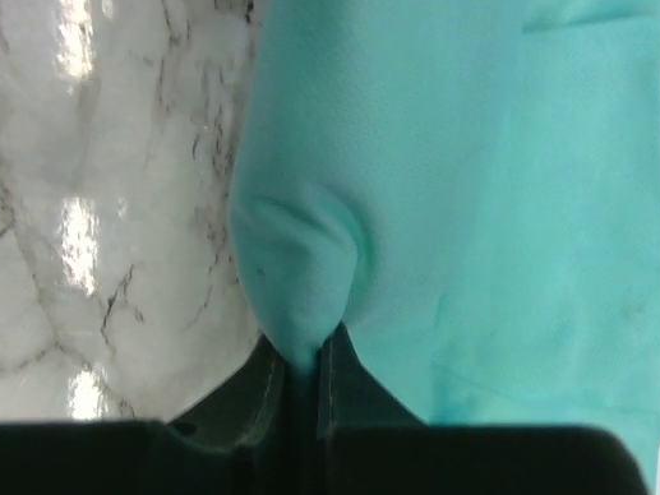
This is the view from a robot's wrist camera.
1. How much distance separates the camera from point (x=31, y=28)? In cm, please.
14.6
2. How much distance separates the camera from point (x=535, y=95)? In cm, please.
16.7
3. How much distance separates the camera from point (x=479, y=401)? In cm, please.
18.7
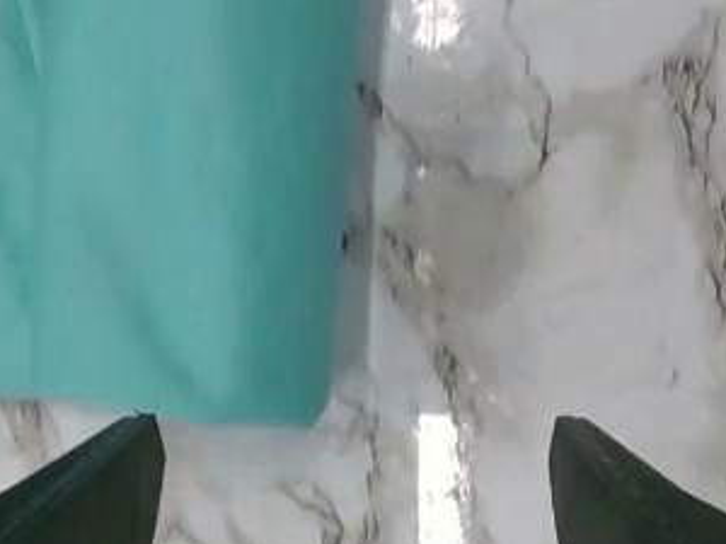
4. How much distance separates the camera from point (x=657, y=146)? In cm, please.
23.9
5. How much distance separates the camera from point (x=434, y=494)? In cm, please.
25.8
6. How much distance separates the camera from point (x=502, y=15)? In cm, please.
24.6
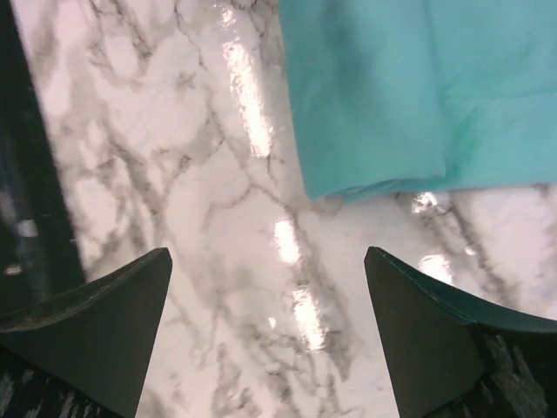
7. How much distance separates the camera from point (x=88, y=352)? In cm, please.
8.6
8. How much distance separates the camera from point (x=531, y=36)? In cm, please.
18.8
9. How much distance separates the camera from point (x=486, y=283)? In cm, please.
21.5
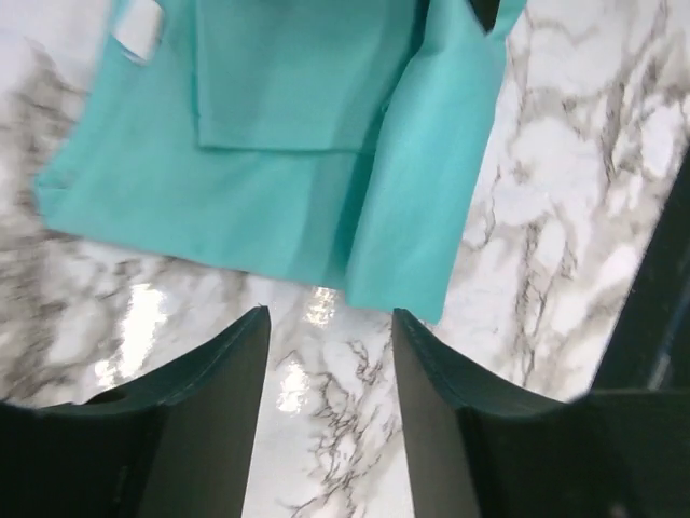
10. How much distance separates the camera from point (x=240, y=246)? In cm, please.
23.6
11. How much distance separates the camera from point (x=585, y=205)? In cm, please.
31.3
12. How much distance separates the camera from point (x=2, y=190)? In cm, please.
20.1
